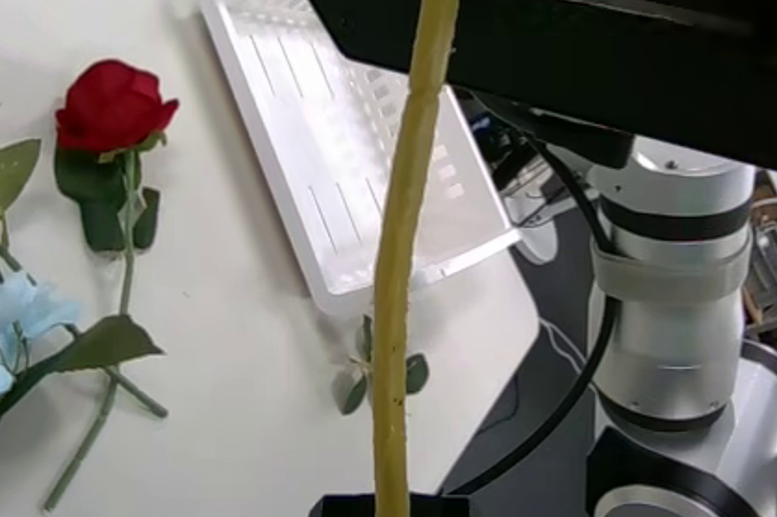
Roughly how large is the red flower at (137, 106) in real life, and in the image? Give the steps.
Actual size ≈ 7.7 cm
Opposite edges: (65, 106), (177, 106)
Apparent size = 177 - 65 = 112 px
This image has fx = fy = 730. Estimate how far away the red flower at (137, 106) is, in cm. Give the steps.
Distance = focal length × actual size / apparent size = 730 × 7.7 / 112 = 50.2 cm
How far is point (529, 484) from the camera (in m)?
2.32
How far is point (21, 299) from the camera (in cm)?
38.9
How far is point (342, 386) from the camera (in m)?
0.67
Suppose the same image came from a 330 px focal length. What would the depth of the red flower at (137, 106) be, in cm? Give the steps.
Distance = focal length × actual size / apparent size = 330 × 7.7 / 112 = 22.7 cm
